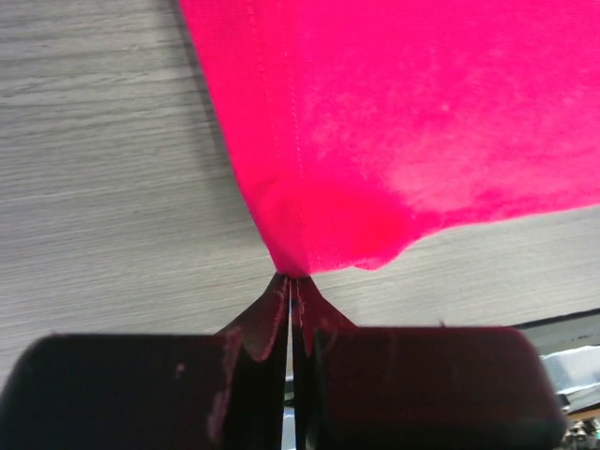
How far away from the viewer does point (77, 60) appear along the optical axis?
0.086 metres

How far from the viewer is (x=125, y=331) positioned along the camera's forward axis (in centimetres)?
19.9

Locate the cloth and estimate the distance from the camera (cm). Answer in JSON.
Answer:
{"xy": [422, 112], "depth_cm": 11.5}

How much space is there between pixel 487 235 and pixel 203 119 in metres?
0.154

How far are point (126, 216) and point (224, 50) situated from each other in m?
0.071

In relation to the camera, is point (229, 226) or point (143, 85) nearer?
point (143, 85)

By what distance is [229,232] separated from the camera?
0.149 metres

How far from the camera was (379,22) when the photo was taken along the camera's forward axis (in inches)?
3.55

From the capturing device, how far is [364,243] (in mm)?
158

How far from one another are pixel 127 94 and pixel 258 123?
0.115ft

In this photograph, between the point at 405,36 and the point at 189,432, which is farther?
the point at 405,36

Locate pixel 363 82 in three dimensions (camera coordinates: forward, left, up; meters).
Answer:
(0.103, -0.017, 0.041)

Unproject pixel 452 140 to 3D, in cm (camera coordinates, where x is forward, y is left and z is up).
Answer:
(12.6, -5.2, 3.0)

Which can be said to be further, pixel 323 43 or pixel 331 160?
pixel 331 160

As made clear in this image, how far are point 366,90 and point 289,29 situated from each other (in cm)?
2.9

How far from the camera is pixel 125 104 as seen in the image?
0.319 feet

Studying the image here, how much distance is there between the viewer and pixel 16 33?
0.261 feet

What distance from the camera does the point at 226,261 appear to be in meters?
0.164
